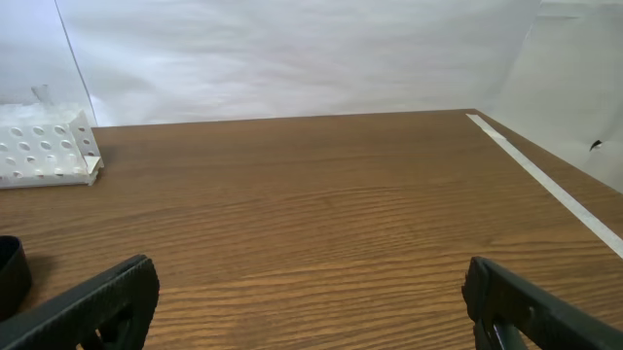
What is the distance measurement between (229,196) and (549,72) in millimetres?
676

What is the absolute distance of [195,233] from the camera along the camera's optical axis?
0.35m

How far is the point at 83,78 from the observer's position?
516mm

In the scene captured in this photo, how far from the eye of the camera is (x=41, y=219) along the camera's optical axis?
35.8cm

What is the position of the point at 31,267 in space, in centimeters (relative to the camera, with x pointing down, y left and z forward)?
(8.6, 26.7, 30.0)

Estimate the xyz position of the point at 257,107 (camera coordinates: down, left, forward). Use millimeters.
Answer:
(-136, 104, 608)

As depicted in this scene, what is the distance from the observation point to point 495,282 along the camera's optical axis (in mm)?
79

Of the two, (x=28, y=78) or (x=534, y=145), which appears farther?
(x=534, y=145)

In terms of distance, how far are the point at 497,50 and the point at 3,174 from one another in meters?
0.85

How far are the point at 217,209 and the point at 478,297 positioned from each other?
340mm

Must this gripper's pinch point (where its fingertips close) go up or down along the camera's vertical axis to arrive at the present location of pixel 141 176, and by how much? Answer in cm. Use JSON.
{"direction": "up", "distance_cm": 3.1}

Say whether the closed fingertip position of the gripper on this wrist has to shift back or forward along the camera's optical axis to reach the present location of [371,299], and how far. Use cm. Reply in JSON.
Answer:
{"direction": "forward", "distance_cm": 18.9}

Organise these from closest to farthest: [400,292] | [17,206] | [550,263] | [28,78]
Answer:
[400,292], [550,263], [17,206], [28,78]

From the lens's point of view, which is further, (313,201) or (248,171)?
(248,171)

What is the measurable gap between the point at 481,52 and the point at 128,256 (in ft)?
2.32

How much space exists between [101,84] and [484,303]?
24.61 inches

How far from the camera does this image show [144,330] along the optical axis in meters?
0.09

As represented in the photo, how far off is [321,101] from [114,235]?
0.43m

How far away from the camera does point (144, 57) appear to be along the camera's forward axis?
51.9cm

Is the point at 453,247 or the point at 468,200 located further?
the point at 468,200

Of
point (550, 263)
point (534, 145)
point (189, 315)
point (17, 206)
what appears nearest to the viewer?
point (189, 315)

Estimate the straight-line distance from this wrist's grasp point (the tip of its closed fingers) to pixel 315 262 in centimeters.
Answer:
23.1

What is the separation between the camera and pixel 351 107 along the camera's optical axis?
650mm

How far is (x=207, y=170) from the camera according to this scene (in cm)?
45.6

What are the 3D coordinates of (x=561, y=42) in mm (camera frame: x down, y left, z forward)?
(-264, -484, 611)

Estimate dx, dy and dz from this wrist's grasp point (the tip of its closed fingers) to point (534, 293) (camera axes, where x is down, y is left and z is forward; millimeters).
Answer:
(-3, -50, -27)

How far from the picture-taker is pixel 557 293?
0.30m
